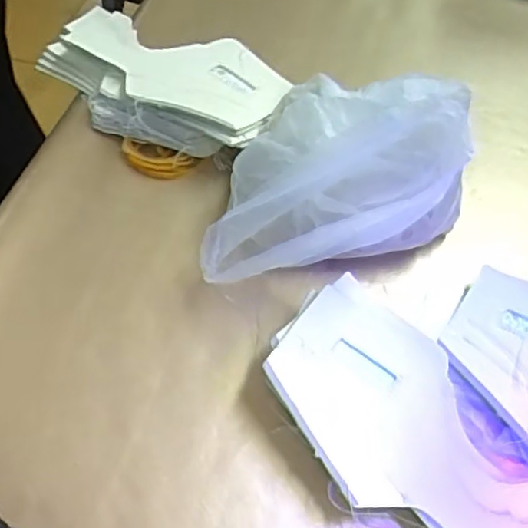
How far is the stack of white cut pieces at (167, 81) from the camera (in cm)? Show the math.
Edge pixels: (43, 51), (271, 113)
True size: about 16.7 cm
Apparent size = sqrt((271 - 43)^2 + (113 - 51)^2) = 236 px
Focal length: about 620 px
Depth = focal length * true size / apparent size = 620 * 16.7 / 236 = 43.9 cm
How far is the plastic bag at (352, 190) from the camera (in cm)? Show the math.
Edge pixels: (205, 280), (468, 89)
True size: about 17.2 cm
Apparent size = sqrt((468 - 205)^2 + (280 - 89)^2) = 325 px
Depth = focal length * true size / apparent size = 620 * 17.2 / 325 = 32.8 cm
